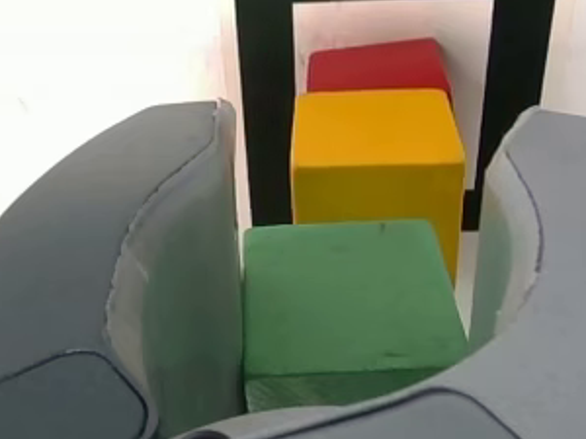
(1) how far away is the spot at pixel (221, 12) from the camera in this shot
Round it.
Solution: about 9 inches
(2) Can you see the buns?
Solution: no
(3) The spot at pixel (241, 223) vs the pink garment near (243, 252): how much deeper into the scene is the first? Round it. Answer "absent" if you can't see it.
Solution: absent
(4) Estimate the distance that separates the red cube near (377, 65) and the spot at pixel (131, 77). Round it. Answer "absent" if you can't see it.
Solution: about 3 inches
